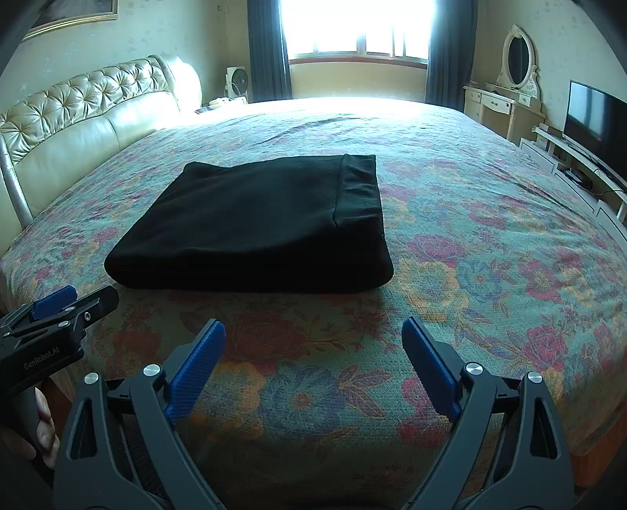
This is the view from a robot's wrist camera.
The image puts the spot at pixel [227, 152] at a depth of 555 millimeters.
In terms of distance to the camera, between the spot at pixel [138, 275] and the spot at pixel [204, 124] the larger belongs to the spot at pixel [204, 124].
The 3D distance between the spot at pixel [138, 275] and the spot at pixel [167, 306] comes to 48 millimeters.
